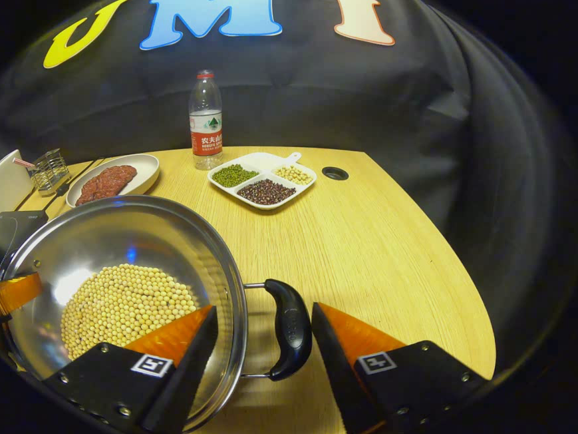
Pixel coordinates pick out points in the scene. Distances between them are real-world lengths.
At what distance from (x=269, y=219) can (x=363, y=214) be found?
148mm

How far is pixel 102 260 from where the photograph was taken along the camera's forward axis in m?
0.177

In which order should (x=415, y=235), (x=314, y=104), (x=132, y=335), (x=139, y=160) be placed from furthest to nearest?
(x=314, y=104) > (x=139, y=160) > (x=415, y=235) > (x=132, y=335)

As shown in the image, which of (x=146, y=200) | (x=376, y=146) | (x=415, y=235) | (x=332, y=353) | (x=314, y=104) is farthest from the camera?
(x=376, y=146)

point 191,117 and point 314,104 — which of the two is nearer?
point 191,117

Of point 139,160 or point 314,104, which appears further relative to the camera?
point 314,104

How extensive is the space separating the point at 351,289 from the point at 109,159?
2.156 ft

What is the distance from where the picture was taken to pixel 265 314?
183mm

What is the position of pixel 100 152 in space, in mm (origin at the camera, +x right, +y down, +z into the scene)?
(-535, -221, 406)

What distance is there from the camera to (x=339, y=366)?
0.076m

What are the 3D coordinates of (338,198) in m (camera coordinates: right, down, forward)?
(0.084, -0.035, 0.350)

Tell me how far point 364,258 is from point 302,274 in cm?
8.5

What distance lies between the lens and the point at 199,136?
341 millimetres

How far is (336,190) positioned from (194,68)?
1.467 ft

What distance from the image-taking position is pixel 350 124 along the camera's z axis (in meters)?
0.486

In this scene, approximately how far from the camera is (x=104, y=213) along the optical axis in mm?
174

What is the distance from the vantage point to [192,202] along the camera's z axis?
31.1cm

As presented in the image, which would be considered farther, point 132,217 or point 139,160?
point 139,160

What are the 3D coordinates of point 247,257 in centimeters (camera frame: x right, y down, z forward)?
(-4.7, 5.3, 23.6)

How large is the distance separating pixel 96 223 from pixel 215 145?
270 millimetres

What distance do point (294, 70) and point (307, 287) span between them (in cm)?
49.9

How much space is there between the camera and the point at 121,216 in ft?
0.596

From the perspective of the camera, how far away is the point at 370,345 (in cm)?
8.6
